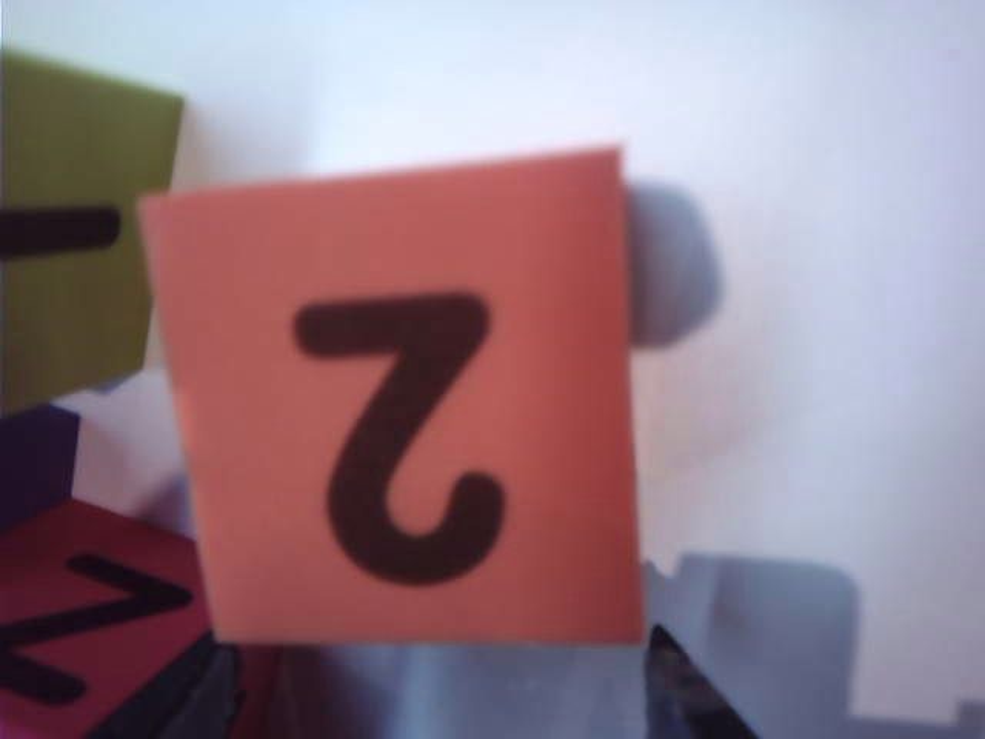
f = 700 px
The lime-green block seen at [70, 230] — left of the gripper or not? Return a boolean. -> True
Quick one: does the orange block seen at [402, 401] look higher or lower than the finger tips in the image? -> Higher.
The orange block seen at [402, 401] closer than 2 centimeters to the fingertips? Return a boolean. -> False
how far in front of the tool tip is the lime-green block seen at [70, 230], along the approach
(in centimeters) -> 3.5 centimeters.
